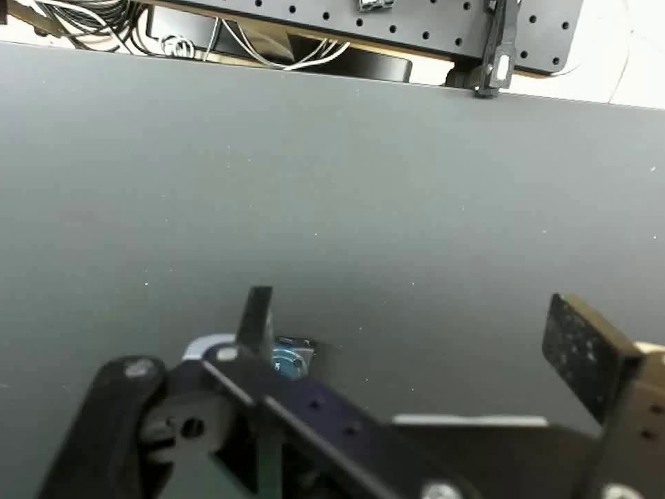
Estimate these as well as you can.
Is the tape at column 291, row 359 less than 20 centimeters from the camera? No
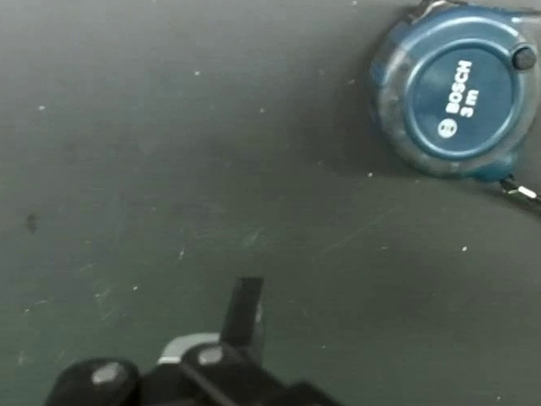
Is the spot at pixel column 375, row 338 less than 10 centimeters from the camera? No
